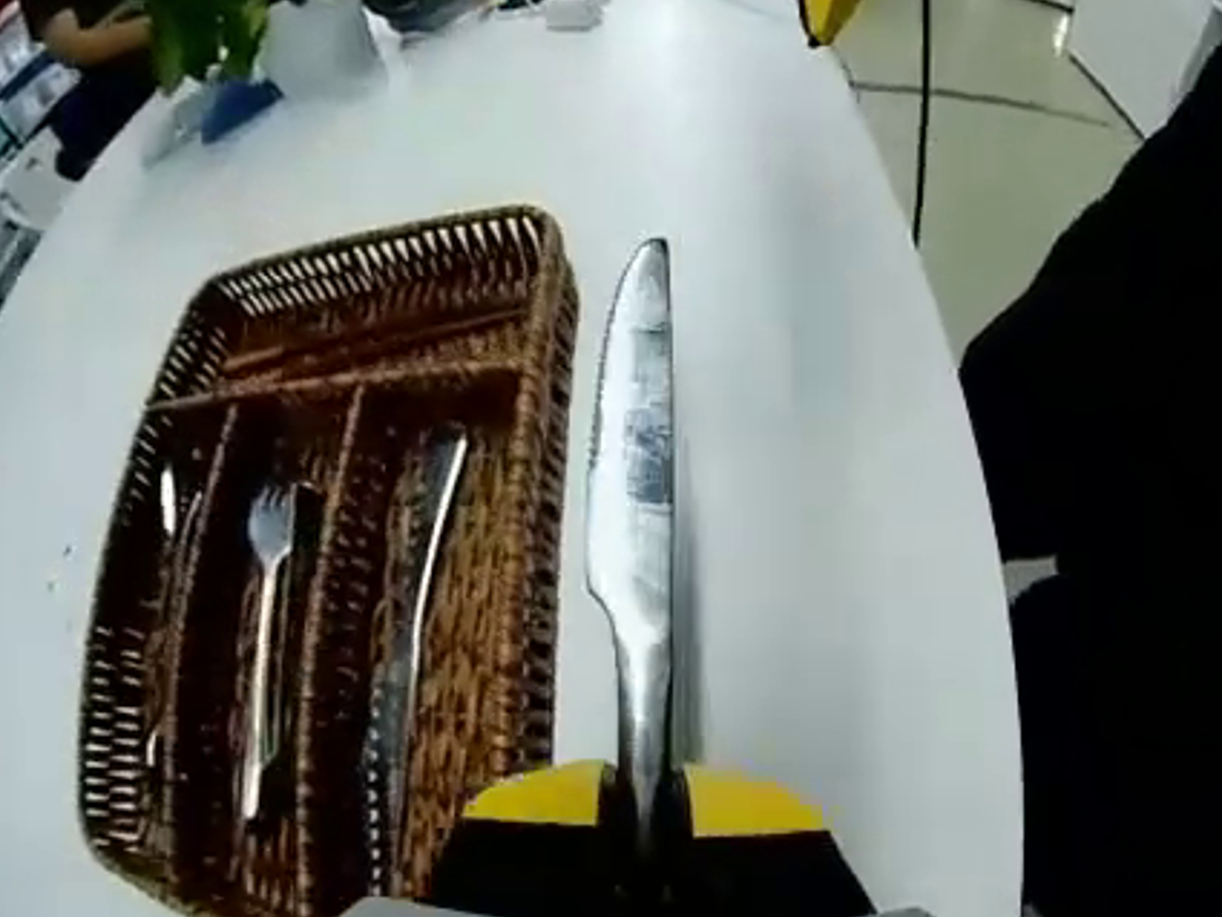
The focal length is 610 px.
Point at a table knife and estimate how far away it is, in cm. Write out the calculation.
Location: (631, 435)
Edges: (587, 550), (671, 550)
Apparent size = 671 - 587 = 84 px
Real size ~ 1.8 cm
Depth = focal length * real size / apparent size = 610 * 1.8 / 84 = 13.1 cm
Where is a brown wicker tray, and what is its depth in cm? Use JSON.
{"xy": [349, 392], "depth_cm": 25.2}
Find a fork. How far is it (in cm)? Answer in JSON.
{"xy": [274, 513], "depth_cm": 25.8}
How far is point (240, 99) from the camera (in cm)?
49.9
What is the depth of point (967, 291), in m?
1.199
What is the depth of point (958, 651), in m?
0.223
